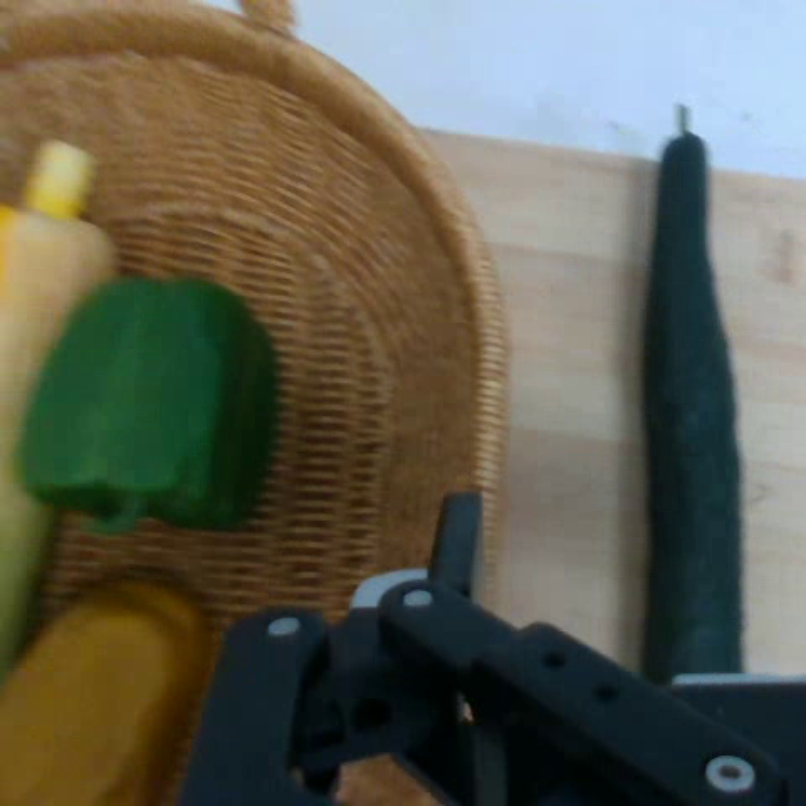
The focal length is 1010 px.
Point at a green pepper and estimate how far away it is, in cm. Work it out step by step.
Pixel: (153, 403)
Edge pixels: (147, 515), (154, 279)
Apparent span = √((154 - 147)² + (515 - 279)²) = 236 px
True span ≈ 7.7 cm
Distance = focal length · true span / apparent span = 1010 · 7.7 / 236 = 33.0 cm
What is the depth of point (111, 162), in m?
0.379
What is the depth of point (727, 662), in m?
0.344
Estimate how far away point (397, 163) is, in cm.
34.7
